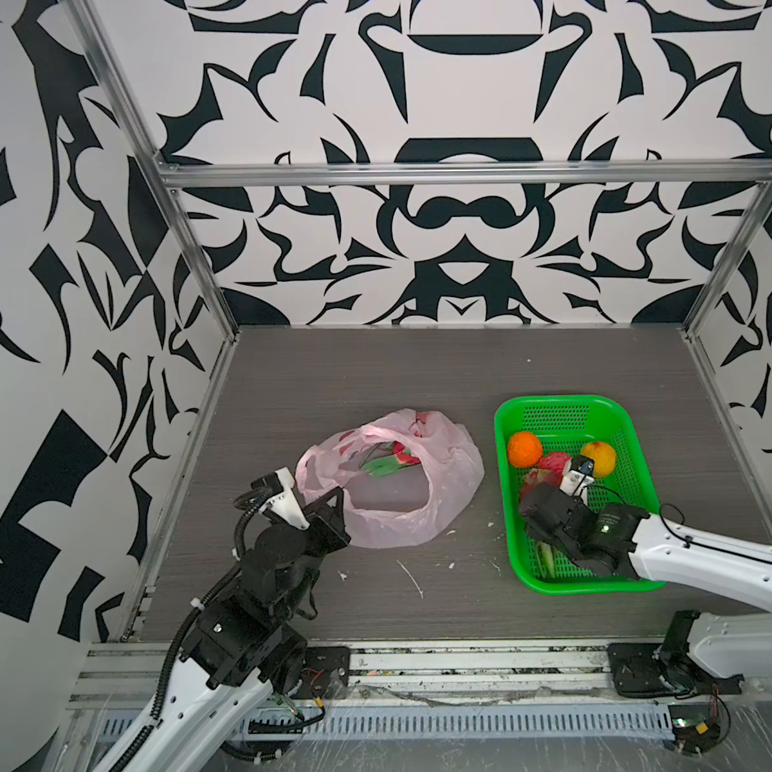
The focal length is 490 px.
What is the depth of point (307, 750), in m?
0.692
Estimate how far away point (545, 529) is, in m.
0.658
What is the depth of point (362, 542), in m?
0.840
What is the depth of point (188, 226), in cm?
105.0
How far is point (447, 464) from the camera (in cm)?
84.2
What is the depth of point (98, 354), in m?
0.814
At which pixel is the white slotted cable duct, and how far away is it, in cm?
(590, 720), 71.6 cm
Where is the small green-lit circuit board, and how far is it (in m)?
(697, 729), 0.713 m
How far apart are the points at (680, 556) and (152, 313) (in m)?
0.999
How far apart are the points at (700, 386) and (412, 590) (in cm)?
80.4
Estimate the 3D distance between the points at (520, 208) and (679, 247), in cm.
39.3
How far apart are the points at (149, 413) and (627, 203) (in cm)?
106.9
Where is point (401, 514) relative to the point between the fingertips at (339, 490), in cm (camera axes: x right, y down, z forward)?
9.8, 3.6, -0.7
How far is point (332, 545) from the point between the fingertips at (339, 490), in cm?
10.5
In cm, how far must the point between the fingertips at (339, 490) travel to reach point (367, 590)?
20.3
